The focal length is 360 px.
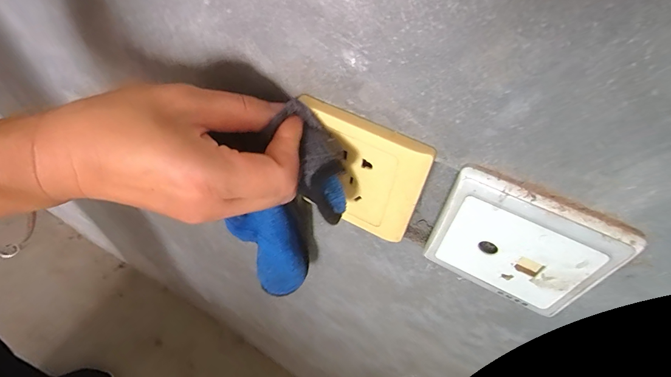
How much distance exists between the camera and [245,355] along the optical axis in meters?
0.798

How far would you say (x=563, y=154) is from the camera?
0.155 metres

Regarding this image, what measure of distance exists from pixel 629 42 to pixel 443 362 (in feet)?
1.054

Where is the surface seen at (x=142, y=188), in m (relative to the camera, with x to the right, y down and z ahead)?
(-0.091, 0.000, 0.167)

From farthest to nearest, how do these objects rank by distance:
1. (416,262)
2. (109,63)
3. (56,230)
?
1. (56,230)
2. (109,63)
3. (416,262)

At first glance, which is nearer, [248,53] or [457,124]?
[457,124]

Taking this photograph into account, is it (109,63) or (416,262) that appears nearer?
(416,262)

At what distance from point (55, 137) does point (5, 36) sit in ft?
1.159

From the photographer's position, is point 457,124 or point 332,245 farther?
point 332,245

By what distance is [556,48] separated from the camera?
0.130 m

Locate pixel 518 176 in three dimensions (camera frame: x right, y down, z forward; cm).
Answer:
(8.8, -0.6, 17.2)

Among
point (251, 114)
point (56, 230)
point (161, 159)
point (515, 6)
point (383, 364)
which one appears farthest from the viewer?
point (56, 230)

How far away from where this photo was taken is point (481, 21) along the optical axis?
13.7 centimetres

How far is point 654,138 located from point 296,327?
0.508 metres

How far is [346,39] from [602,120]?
0.114m

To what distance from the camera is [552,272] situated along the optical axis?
18.8 centimetres

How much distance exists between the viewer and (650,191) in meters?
0.147

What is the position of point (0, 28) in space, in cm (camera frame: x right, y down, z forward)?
(-35.6, -17.0, 37.8)

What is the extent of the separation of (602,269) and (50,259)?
1146mm

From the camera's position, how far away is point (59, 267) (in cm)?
90.8

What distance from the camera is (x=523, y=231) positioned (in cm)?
18.1

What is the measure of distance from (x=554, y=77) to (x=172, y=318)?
3.019 ft

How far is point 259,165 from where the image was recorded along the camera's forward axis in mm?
173
